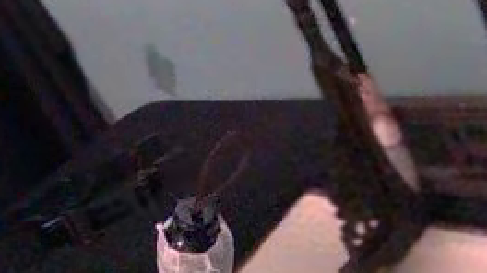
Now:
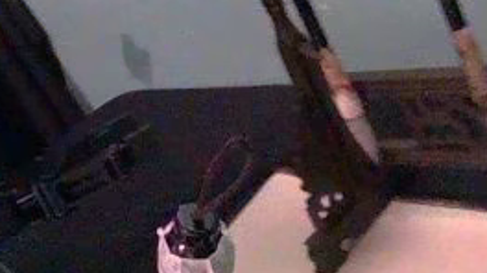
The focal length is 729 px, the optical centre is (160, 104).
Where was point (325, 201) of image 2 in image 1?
[360, 229]
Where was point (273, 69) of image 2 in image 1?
[305, 84]
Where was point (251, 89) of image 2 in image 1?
[281, 103]
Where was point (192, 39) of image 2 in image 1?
[218, 52]
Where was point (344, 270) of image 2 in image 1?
out of view
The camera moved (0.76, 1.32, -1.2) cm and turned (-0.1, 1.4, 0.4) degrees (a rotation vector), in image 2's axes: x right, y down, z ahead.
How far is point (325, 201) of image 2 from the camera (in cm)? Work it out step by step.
Match in image 1: (360, 229)
Lens distortion: small
With the camera's turn undone = (360, 229) rotated by (0.1, -1.4, -0.4) degrees = (342, 226)
Disparity in y = 226 - 201 = 25 px
Pixels from centre = 226 - 104 = 122 px
Depth = (focal length × move down - pixels from centre × move ahead) / disparity = (729 × 1.32 - 122 × (-1.2)) / 25 = (962.28 - (-146.4)) / 25 = 1108.68 / 25 = 44.3 cm
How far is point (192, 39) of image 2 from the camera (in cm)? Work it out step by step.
Match in image 1: (218, 52)
Lens distortion: small
With the camera's turn undone = (218, 52) rotated by (0.1, -1.4, -0.4) degrees = (200, 50)
Disparity in y = 50 - 39 = 11 px
Pixels from centre = 50 - 104 = -54 px
Depth = (focal length × move down - pixels from centre × move ahead) / disparity = (729 × 1.32 - (-54) × (-1.2)) / 11 = (962.28 - 64.8) / 11 = 897.48 / 11 = 81.6 cm
